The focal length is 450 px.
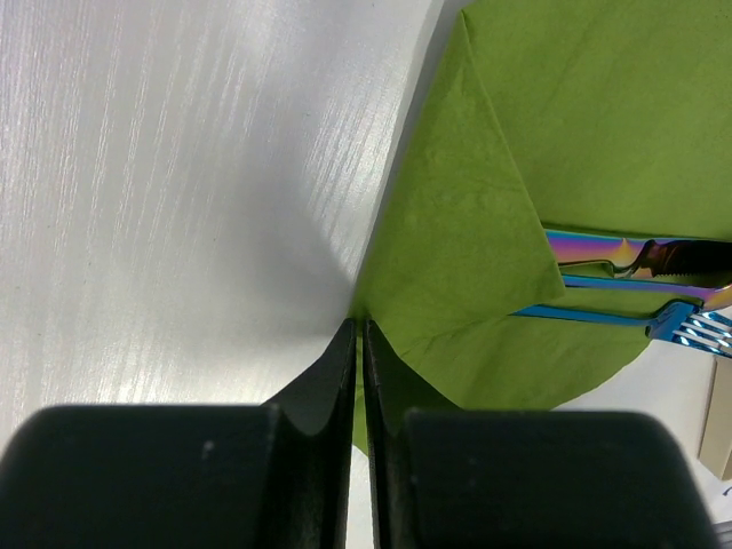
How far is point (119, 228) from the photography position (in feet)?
0.354

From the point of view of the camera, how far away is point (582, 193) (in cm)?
15.4

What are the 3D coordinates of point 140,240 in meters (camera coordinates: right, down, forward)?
(-0.057, -0.009, 0.111)

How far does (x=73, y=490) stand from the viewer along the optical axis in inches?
1.21

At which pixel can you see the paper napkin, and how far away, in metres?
[549, 137], 0.136 metres

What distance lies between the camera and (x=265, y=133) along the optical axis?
4.31 inches

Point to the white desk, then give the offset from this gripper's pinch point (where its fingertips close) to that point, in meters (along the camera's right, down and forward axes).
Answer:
(172, 172), offset (-0.043, -0.043, -0.043)

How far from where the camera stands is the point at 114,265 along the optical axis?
112 millimetres

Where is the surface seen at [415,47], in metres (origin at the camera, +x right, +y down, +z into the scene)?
(0.012, -0.058, 0.112)

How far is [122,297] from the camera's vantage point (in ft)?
0.384

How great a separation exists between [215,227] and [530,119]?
0.308ft

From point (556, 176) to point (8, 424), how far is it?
178 mm

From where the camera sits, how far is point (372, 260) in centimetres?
13.8

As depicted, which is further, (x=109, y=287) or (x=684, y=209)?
(x=684, y=209)

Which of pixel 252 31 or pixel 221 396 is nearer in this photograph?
pixel 252 31

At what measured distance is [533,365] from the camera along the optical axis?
0.652 feet

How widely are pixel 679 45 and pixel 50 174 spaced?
6.90 inches

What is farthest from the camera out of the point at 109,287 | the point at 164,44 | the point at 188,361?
the point at 188,361

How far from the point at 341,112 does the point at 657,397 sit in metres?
0.264

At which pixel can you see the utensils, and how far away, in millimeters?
(612, 249), 173 millimeters
